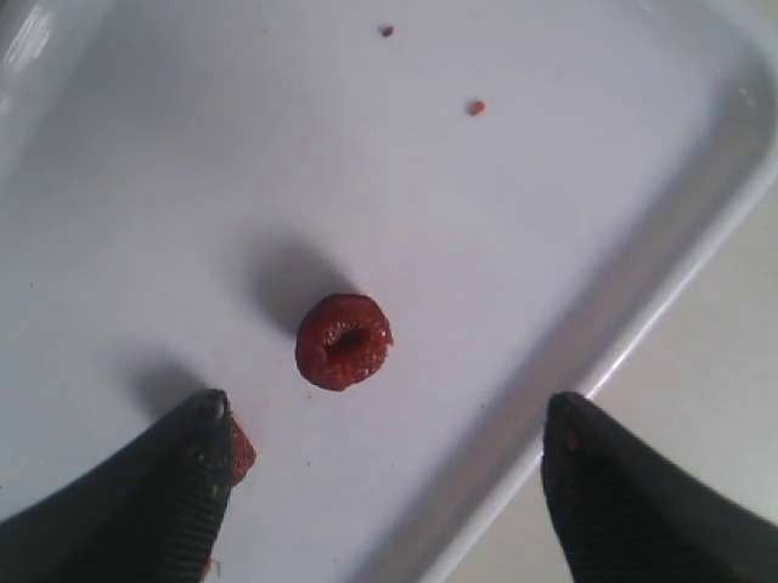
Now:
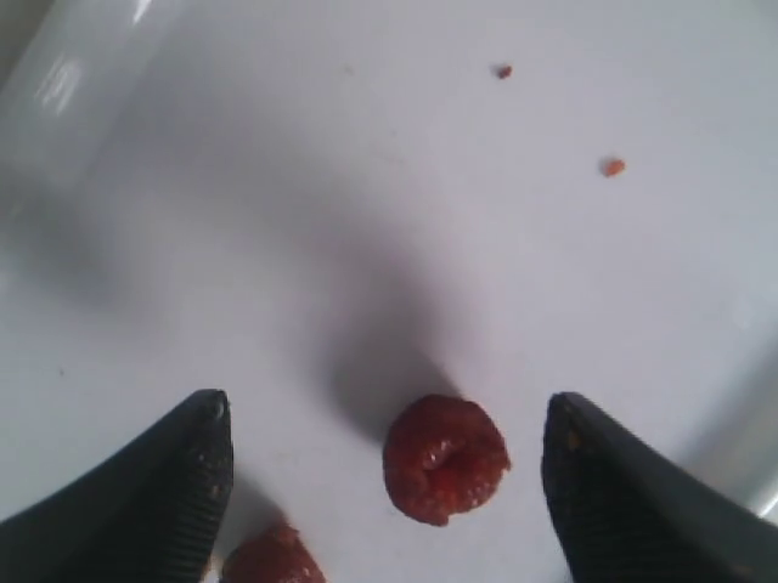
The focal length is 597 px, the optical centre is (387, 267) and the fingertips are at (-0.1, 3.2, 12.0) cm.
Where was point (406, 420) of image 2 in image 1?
[313, 314]
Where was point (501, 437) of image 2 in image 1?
[387, 321]
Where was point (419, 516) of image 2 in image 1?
[321, 383]
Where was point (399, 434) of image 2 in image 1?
[307, 323]
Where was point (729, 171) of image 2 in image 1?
[569, 110]
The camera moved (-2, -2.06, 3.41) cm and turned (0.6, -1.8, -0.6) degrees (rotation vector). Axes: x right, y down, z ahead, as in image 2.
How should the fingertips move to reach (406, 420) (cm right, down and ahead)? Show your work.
Same point in image 1: (313, 314)
Lens distortion: small
Without the rotation = (313, 314) rotated by (-0.6, 1.8, 0.6) degrees = (331, 319)
Shift in y = 319 − 420 = -101 px
Pixels from centre = 319 − 267 = 52 px
Depth = (focal length × move down − pixels from centre × move ahead) ÷ shift = (597 × (-2.06) − 52 × 3.41) ÷ (-101) = (-1229.82 − 177.32) ÷ (-101) = -1407.14 ÷ (-101) = 13.9 cm
Right of the camera = (x − centre x) × depth ÷ focal length = (406 − 387) × 13.9 ÷ 597 = 0.4 cm
Down from the camera = (y − centre y) × depth ÷ focal length = (420 − 267) × 13.9 ÷ 597 = 3.6 cm
From the fingertips = (right, down, depth) − fingertips = (0.4, 3.6, 13.9) − (-0.1, 3.2, 12.0) = (0.5, 0.4, 1.9) cm
If I closed now, would that point be between the fingertips? no
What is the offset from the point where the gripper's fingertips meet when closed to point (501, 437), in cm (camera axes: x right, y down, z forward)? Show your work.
Same point in image 1: (387, 321)
Lens distortion: small
Without the rotation = (387, 321) rotated by (-0.6, 1.8, 0.6) degrees = (405, 327)
Shift in y = 327 − 437 = -110 px
Pixels from centre = 327 − 267 = 60 px
Depth = (focal length × move down − pixels from centre × move ahead) ÷ shift = (597 × (-2.06) − 60 × 3.41) ÷ (-110) = (-1229.82 − 204.6) ÷ (-110) = -1434.42 ÷ (-110) = 13.0 cm
Right of the camera = (x − centre x) × depth ÷ focal length = (501 − 387) × 13.0 ÷ 597 = 2.5 cm
Down from the camera = (y − centre y) × depth ÷ focal length = (437 − 267) × 13.0 ÷ 597 = 3.7 cm
From the fingertips = (right, down, depth) − fingertips = (2.5, 3.7, 13.0) − (-0.1, 3.2, 12.0) = (2.6, 0.5, 1.0) cm
If I closed now, would that point be between the fingertips? maybe
